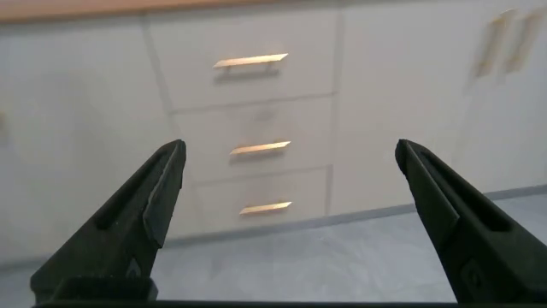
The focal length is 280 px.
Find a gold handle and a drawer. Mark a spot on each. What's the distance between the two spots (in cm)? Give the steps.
Gold handle: at (274, 58), depth ≈ 59.8 cm
Drawer: at (200, 38), depth ≈ 57.0 cm
Gap in the image plane ≈ 15.6 cm
Depth gap = 59.8 − 57.0 = 2.8 cm
Straight-line distance = √(gap in the image plane² + depth gap²) = √(15.6² + 2.8²) = 15.8 cm
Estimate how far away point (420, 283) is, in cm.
83.8
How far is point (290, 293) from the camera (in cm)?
83.7
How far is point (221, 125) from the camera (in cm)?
68.7
